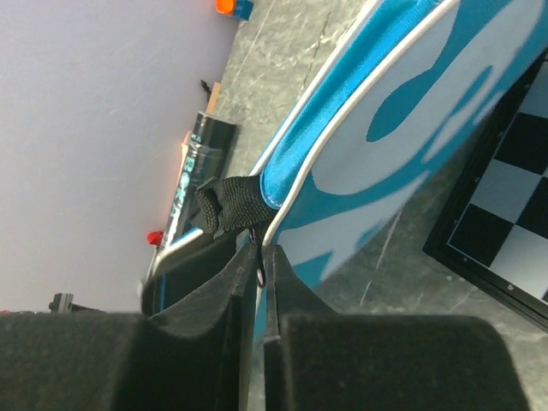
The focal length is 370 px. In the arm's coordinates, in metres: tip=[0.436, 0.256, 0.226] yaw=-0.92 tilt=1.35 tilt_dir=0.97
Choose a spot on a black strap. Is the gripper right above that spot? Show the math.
Black strap: pixel (235, 210)
Going straight down, the gripper lands at: (493, 281)
Gap right in the picture: about -0.012 m
Gap up in the picture: about 0.019 m
Picture right, in the arm's axes = (cos(yaw), sin(yaw)) = (cos(-0.92), sin(-0.92)) = (0.606, -0.796)
Picture up, in the arm's axes = (-sin(yaw), cos(yaw)) = (0.796, 0.606)
Move = gap right * picture right + gap up * picture up = -0.012 * (0.606, -0.796) + 0.019 * (0.796, 0.606) = (0.008, 0.021) m
Target = tip + move = (0.436, 0.256) + (0.008, 0.021) = (0.444, 0.277) m
Length of the move = sqrt(0.008^2 + 0.021^2) = 0.022 m
Lined up (within 0.02 m)? 0.022 >= 0.02, so no
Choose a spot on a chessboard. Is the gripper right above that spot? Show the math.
Chessboard: pixel (533, 233)
Going straight down, the gripper lands at: (493, 281)
Gap right in the picture: about 0.030 m
Gap up in the picture: about 0.028 m
Picture right, in the arm's axes = (cos(yaw), sin(yaw)) = (cos(-0.92), sin(-0.92)) = (0.606, -0.796)
Picture up, in the arm's axes = (-sin(yaw), cos(yaw)) = (0.796, 0.606)
Move = gap right * picture right + gap up * picture up = 0.030 * (0.606, -0.796) + 0.028 * (0.796, 0.606) = (0.040, -0.007) m
Target = tip + move = (0.436, 0.256) + (0.040, -0.007) = (0.476, 0.249) m
Length of the move = sqrt(0.040^2 + (-0.007)^2) = 0.041 m
Lined up (within 0.02 m)? 0.041 >= 0.02, so no
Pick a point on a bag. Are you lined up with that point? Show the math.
Bag: pixel (425, 64)
Going straight down, the gripper lands at: (493, 281)
Gap right in the picture: about 0.061 m (measured in the arm's xy plane; from this camera angle, the point appears left of the landing spot)
Gap up in the picture: about 0.065 m
Picture right, in the arm's axes = (cos(yaw), sin(yaw)) = (cos(-0.92), sin(-0.92)) = (0.606, -0.796)
Picture up, in the arm's axes = (-sin(yaw), cos(yaw)) = (0.796, 0.606)
Move = gap right * picture right + gap up * picture up = 0.061 * (0.606, -0.796) + 0.065 * (0.796, 0.606) = (0.089, -0.009) m
Target = tip + move = (0.436, 0.256) + (0.089, -0.009) = (0.525, 0.247) m
Length of the move = sqrt(0.089^2 + (-0.009)^2) = 0.089 m
Lined up (within 0.02 m)? 0.089 >= 0.02, so no
